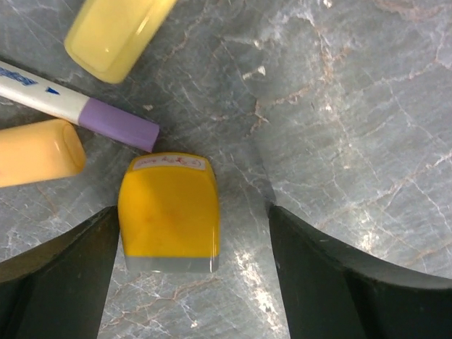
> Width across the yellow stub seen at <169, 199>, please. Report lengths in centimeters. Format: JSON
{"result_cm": 4.0}
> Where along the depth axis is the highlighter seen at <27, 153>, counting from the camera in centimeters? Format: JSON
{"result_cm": 12.1}
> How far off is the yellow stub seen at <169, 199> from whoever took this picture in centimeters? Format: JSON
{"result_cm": 12.0}
